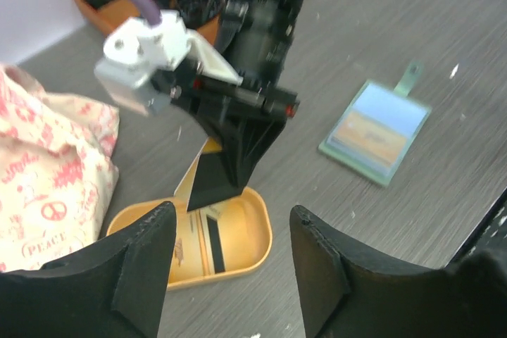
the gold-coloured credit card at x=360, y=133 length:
88 mm
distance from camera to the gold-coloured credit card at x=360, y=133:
421 mm
